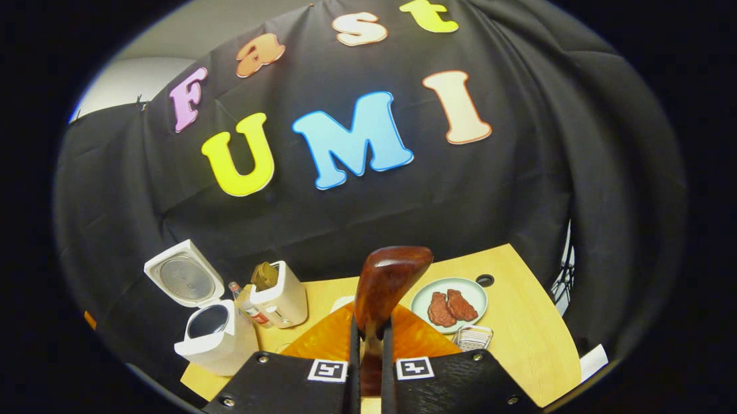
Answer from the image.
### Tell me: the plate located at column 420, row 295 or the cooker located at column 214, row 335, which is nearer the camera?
cooker

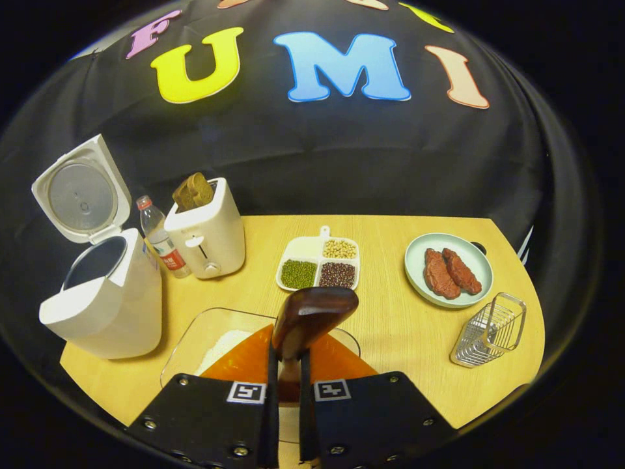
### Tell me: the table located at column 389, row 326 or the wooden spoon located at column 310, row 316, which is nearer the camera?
wooden spoon

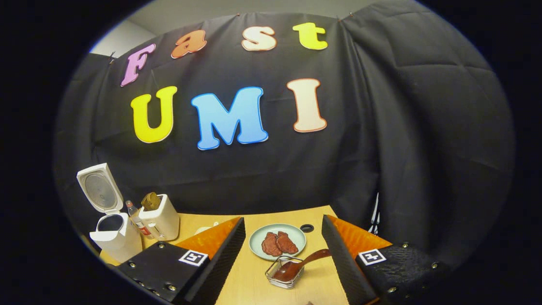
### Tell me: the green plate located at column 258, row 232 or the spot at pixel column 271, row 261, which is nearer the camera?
spot at pixel column 271, row 261

